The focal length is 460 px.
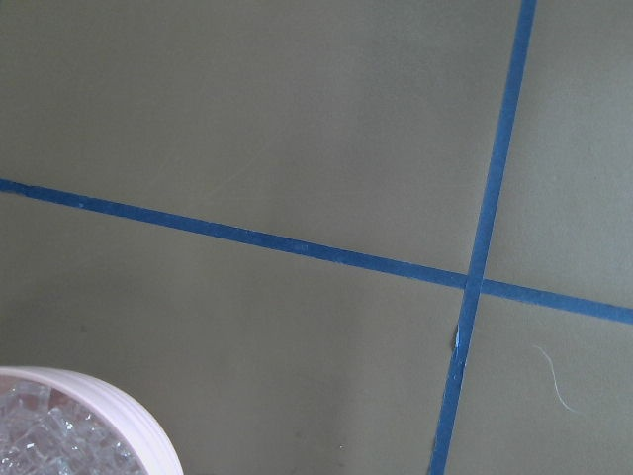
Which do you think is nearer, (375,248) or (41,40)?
(375,248)

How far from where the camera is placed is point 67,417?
0.290m

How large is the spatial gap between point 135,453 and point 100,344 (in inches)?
5.09

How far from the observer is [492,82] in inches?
12.54

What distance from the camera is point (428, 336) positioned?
312 mm

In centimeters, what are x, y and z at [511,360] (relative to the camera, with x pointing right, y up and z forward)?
(13.0, -8.4, 30.6)

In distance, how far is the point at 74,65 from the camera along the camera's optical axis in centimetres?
34.8

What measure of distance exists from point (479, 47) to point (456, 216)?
0.120 m

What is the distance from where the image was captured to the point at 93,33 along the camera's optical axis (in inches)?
13.70

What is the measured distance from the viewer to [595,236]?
0.306 meters

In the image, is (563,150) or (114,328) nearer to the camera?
(563,150)

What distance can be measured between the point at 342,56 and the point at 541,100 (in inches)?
5.57

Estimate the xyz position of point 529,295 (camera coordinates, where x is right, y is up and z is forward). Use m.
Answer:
(0.143, -0.040, 0.308)

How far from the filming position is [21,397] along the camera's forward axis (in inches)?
11.54

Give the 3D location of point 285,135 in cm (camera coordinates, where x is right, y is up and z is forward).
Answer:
(-2.3, 7.3, 32.9)

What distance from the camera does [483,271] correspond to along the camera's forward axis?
31.1 centimetres

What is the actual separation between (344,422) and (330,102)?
0.224 metres

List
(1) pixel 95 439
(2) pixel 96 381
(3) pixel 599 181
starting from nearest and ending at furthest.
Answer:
(2) pixel 96 381, (1) pixel 95 439, (3) pixel 599 181

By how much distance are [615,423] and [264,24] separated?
1.201 feet

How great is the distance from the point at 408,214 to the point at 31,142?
0.288m

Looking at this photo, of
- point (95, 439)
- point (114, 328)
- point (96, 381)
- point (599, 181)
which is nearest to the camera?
point (96, 381)

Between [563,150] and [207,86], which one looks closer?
[563,150]

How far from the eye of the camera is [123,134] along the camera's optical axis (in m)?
0.341
